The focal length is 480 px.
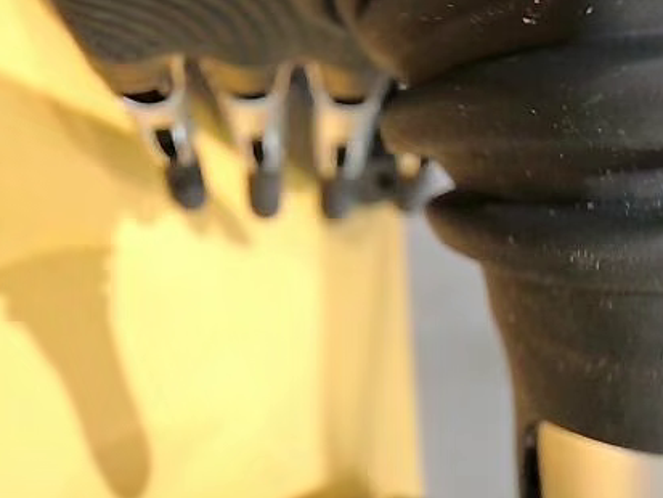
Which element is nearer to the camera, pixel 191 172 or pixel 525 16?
pixel 525 16

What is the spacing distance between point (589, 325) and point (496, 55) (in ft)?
0.097

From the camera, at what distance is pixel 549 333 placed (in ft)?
0.188

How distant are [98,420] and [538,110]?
131 mm

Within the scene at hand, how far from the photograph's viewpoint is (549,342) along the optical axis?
58 mm

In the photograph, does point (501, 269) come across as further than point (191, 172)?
No

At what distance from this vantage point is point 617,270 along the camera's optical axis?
0.166 ft

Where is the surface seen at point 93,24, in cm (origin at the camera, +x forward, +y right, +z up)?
(9.1, -4.4, 4.1)

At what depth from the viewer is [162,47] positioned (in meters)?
0.098

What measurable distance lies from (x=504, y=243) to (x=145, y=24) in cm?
7.4

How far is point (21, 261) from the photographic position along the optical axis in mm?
116

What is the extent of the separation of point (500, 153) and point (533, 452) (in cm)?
3.9

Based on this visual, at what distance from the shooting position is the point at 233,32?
9.3 centimetres

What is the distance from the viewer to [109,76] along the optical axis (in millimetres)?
110

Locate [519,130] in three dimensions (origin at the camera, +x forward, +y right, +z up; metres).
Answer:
(0.053, 0.018, 0.011)

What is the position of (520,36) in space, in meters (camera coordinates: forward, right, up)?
(0.053, 0.018, 0.020)

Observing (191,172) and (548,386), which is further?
(191,172)

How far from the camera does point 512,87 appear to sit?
0.053 m

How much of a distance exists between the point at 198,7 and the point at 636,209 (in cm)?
7.2

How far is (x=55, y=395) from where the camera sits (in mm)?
118
